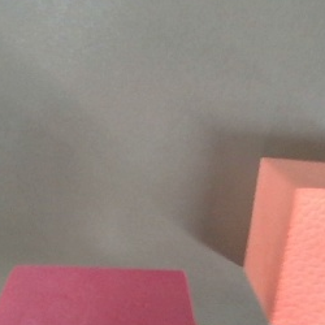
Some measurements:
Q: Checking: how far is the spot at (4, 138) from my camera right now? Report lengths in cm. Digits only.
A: 25.0
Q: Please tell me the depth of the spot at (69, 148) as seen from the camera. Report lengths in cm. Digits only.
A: 25.1
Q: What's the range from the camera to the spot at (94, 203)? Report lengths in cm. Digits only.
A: 25.7
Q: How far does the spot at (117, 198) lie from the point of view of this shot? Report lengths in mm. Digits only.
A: 257
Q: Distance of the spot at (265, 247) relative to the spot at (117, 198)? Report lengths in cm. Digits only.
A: 7.8
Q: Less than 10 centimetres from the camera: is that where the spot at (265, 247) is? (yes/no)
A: No
